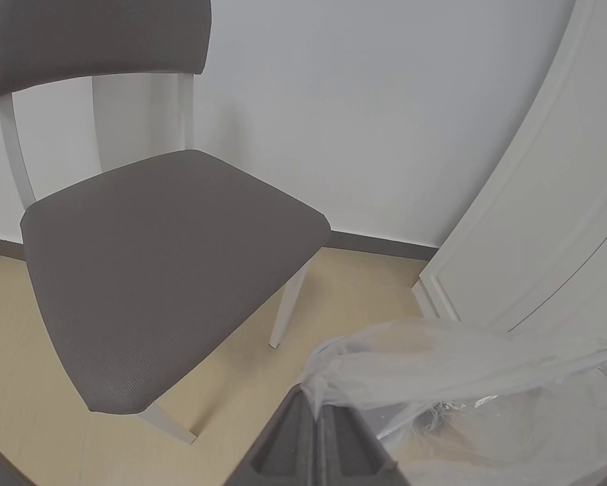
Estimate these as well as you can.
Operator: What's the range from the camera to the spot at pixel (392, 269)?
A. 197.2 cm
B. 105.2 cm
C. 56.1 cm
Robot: B
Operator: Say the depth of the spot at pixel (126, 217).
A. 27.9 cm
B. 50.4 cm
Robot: A
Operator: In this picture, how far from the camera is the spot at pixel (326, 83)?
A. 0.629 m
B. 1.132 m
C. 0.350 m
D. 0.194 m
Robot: A
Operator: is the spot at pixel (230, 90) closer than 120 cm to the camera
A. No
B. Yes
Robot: B
